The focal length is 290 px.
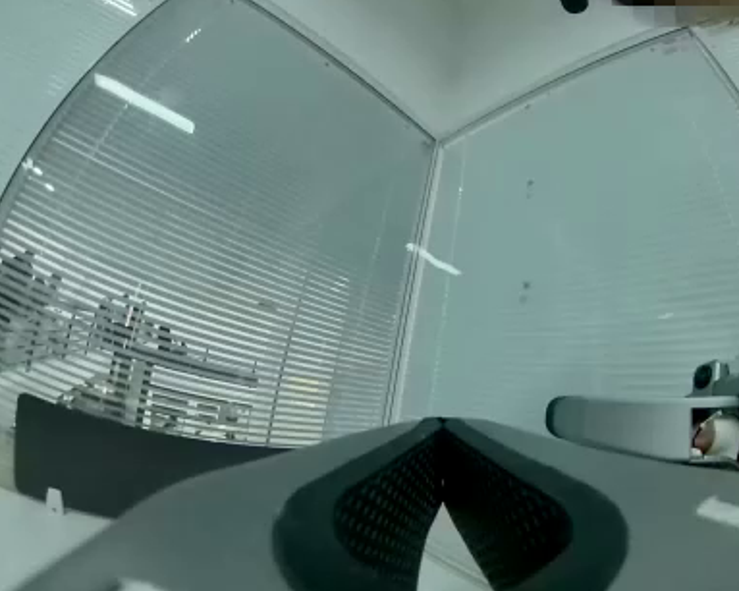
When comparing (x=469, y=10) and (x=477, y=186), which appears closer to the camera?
(x=477, y=186)

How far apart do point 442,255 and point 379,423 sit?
64.0 centimetres

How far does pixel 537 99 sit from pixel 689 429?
4.071 ft

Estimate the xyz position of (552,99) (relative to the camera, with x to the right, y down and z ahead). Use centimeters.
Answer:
(64.1, -73.6, 79.5)

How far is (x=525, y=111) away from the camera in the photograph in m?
0.891

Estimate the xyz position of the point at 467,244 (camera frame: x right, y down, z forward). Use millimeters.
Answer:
(332, -176, 940)

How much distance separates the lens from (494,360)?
28.70 inches

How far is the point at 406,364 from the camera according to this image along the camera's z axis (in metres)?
1.015

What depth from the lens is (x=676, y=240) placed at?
0.404 metres

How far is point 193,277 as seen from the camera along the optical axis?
0.723m

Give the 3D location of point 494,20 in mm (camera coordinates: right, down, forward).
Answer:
(706, -1803, 1310)

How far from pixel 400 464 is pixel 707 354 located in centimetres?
65.9

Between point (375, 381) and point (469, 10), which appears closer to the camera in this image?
point (375, 381)

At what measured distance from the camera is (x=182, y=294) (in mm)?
705

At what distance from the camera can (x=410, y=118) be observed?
1176 millimetres

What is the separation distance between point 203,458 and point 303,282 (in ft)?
1.757

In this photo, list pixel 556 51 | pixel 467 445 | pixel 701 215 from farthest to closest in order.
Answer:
pixel 556 51
pixel 701 215
pixel 467 445

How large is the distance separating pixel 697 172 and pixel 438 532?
116.6 cm

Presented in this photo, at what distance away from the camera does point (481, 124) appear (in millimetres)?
1083

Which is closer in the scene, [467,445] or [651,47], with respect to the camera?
[467,445]

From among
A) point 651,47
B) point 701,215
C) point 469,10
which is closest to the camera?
point 701,215

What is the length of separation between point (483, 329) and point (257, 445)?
28.00 inches

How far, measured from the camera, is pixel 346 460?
0.083m
